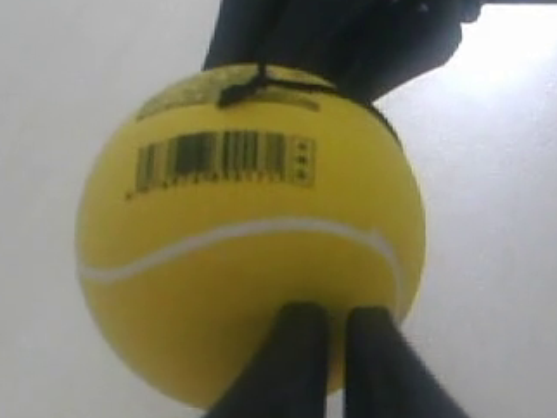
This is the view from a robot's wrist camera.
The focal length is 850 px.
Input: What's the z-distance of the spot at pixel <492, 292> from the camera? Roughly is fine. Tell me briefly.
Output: 267 millimeters.
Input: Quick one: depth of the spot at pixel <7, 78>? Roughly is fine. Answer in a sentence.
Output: The spot at pixel <7, 78> sits about 336 millimeters away.
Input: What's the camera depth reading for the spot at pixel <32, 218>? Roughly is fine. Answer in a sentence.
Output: The camera is 280 millimeters from the spot at pixel <32, 218>.
